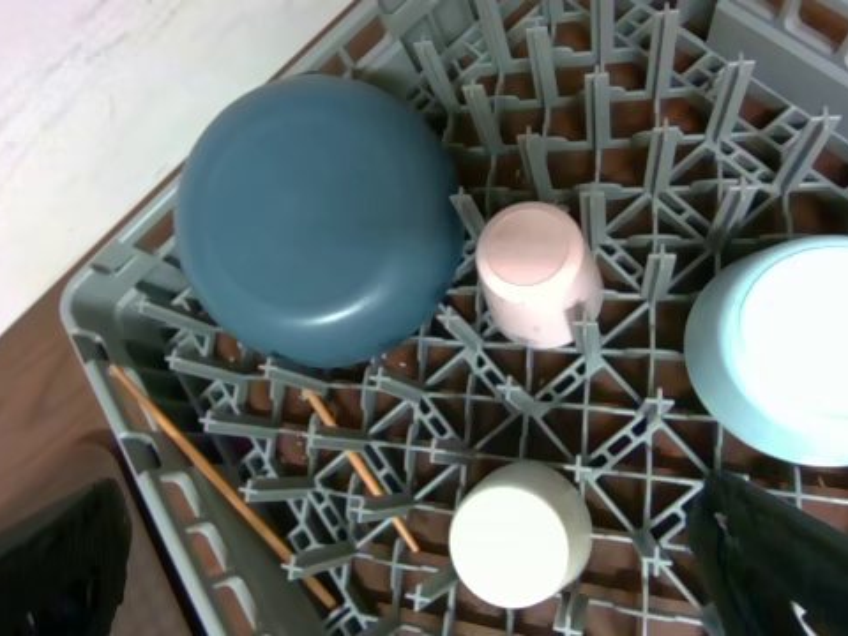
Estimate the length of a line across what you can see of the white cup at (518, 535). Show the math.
True size ~ 6.0 cm
Edge pixels: (480, 484), (559, 590)
Apparent size = sqrt((559 - 480)**2 + (590 - 484)**2) = 132 px
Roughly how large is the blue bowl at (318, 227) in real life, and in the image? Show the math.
True size ~ 17.8 cm
Edge pixels: (292, 359), (348, 80)
Apparent size = sqrt((348 - 292)**2 + (359 - 80)**2) = 285 px
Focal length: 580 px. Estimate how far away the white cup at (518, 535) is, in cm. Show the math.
Distance from the camera = focal length * true size / apparent size = 580 * 6.0 / 132 = 26.4 cm
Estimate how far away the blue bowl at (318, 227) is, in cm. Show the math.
Distance from the camera = focal length * true size / apparent size = 580 * 17.8 / 285 = 36.2 cm
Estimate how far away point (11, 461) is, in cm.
53.2
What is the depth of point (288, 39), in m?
0.531
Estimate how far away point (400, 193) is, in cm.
34.6
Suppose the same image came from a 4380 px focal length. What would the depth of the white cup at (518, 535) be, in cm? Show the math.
Distance from the camera = focal length * true size / apparent size = 4380 * 6.0 / 132 = 199.1 cm
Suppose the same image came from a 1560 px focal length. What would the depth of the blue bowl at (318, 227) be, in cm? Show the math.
Distance from the camera = focal length * true size / apparent size = 1560 * 17.8 / 285 = 97.4 cm
